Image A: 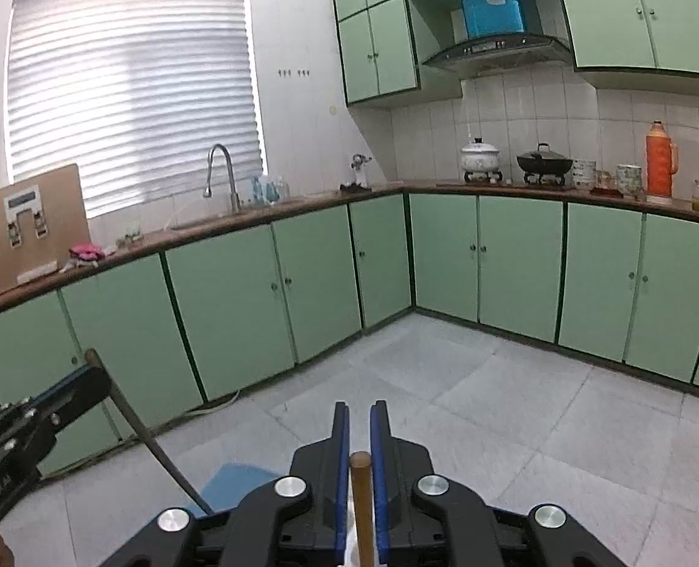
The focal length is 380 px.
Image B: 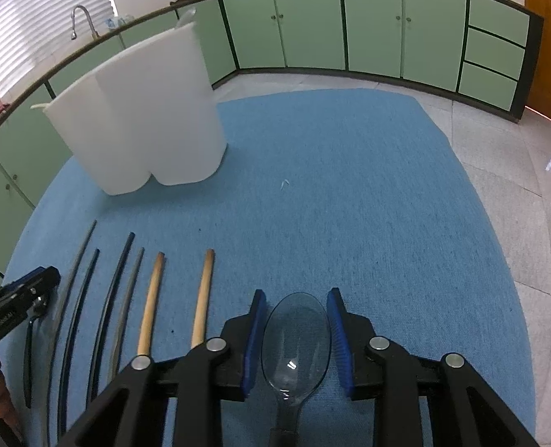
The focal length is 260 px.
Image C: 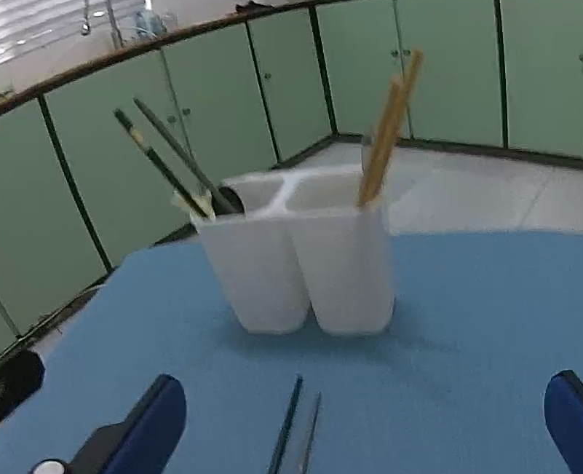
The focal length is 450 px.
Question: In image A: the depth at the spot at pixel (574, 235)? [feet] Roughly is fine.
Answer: ~5 ft

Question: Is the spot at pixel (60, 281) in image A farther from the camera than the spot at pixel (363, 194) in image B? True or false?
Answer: true

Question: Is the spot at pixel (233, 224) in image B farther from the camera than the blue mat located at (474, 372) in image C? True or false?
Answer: false

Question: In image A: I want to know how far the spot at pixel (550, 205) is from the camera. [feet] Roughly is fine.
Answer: ~5 ft

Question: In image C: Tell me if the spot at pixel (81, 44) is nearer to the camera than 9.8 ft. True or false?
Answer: true

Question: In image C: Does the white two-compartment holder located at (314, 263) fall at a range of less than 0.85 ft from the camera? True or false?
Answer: false

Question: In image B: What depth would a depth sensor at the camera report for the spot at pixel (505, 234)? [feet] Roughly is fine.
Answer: ~2 ft

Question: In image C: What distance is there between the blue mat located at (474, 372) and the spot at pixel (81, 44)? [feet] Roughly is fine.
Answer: ~7 ft

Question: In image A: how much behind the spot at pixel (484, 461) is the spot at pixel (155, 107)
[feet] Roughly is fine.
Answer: ~2 ft

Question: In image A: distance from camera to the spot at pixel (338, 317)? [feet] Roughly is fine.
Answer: ~6 ft

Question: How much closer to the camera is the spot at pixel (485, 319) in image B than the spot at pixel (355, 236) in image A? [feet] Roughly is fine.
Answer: 6 ft

